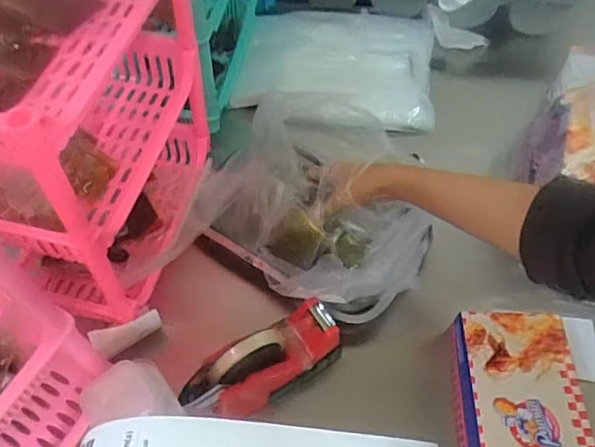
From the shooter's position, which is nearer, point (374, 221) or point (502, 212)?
point (502, 212)

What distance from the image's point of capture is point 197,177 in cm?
73.7

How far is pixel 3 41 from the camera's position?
1.532 ft

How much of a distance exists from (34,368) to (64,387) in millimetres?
191

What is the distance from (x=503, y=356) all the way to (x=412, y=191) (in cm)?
20.3

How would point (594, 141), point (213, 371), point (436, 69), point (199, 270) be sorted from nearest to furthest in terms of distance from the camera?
point (213, 371)
point (594, 141)
point (199, 270)
point (436, 69)

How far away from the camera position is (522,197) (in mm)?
511

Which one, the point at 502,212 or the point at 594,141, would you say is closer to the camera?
the point at 502,212

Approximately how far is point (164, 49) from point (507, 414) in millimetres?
546

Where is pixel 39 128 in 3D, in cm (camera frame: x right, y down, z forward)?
(-17.7, -6.5, 36.3)

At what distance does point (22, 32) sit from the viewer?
477mm

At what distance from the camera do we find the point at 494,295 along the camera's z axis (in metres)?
0.798

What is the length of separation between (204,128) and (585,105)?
462 mm

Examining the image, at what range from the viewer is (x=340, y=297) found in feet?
1.987

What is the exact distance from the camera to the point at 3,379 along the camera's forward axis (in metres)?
0.442

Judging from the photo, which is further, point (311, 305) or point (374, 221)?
point (374, 221)

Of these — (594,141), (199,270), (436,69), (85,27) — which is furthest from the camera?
(436,69)

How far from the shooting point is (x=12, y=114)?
34.6 centimetres

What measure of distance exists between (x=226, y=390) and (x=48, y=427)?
21.2 centimetres

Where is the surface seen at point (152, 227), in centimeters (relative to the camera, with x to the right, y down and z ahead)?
(-19.7, 0.5, 72.4)

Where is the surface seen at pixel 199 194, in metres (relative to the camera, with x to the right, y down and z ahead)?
(-0.131, -0.039, 0.714)

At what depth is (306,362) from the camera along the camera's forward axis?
596 mm

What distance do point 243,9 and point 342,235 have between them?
1.455 ft
